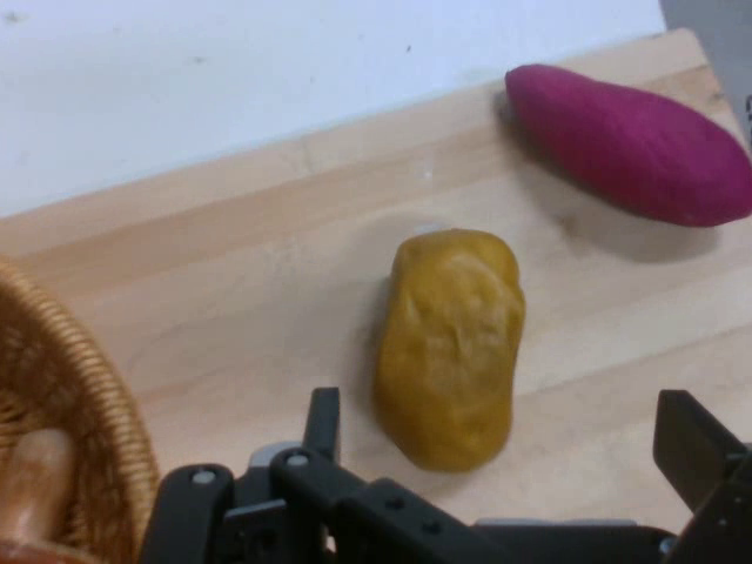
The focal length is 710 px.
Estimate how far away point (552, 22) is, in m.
0.35
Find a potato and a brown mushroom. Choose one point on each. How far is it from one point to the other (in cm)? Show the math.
Potato: pixel (452, 346), depth: about 26.2 cm
Brown mushroom: pixel (35, 489), depth: about 24.6 cm
Gap across the image: about 15.3 cm
Depth gap = 26.2 - 24.6 = 1.6 cm
Distance = sqrt(gap across the image^2 + depth gap^2) = sqrt(15.3^2 + 1.6^2) = 15.4 cm
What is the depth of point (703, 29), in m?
0.35
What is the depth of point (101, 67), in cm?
33.5
